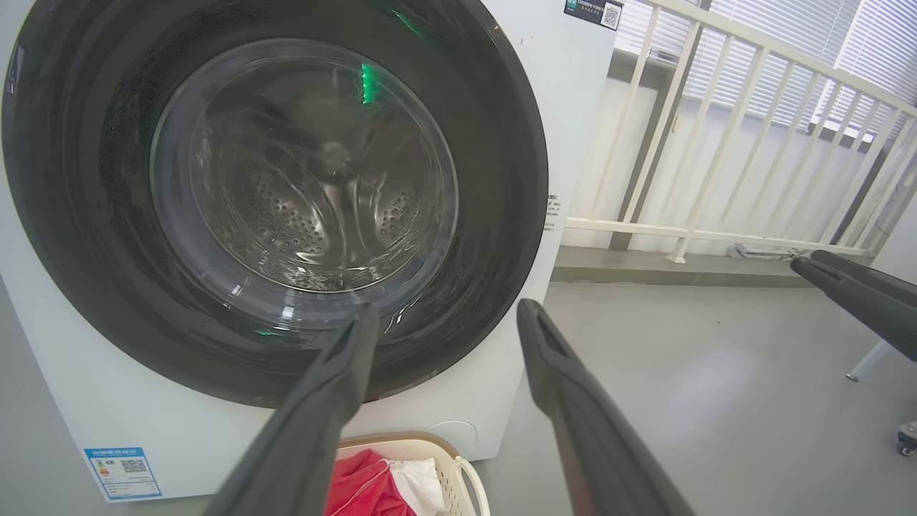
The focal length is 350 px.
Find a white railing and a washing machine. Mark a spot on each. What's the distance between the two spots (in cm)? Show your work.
White railing: pixel (762, 226), depth ≈ 180.2 cm
Washing machine: pixel (288, 160), depth ≈ 37.0 cm
Difference in the image plane ≈ 180.4 cm
Depth difference = 180.2 − 37.0 = 143.2 cm
Distance = √(difference in the image plane² + depth difference²) = √(180.4² + 143.2²) = 230.3 cm
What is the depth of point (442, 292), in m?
0.454
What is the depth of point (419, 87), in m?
0.342
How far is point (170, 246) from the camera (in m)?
0.354
